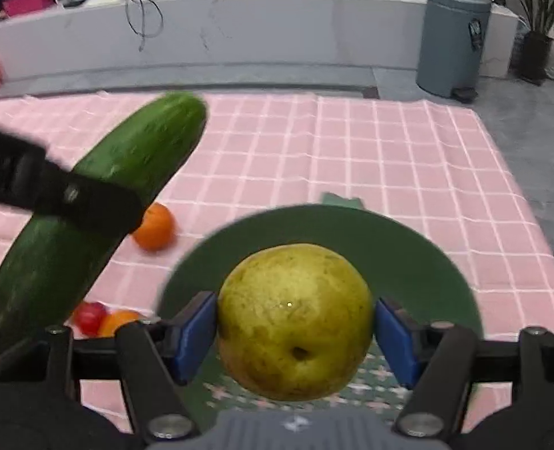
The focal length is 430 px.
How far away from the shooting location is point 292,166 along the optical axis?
486 mm

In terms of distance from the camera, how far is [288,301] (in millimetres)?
122

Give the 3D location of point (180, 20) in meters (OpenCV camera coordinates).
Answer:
(-0.411, -0.843, 1.608)

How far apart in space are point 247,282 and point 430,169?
0.40 metres

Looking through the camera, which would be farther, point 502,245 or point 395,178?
point 395,178

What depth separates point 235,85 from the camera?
158.5 centimetres

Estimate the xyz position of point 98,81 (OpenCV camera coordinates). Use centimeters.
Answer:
(-79.7, -62.0, 170.2)

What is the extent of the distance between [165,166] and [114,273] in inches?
8.93

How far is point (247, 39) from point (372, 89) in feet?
1.84

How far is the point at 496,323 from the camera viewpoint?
0.32 m

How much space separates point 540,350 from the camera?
0.08 meters

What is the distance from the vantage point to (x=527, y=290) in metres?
0.34

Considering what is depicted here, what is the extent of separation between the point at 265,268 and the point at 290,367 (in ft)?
0.10

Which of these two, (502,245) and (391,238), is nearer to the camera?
(391,238)

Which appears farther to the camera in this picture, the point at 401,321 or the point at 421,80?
the point at 421,80

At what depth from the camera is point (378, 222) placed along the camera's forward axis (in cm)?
30.1

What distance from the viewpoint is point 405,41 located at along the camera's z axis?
1578 millimetres

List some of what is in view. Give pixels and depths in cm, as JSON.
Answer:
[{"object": "pear", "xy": [296, 320], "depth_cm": 11.9}, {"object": "bowl", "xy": [440, 274], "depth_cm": 27.4}]
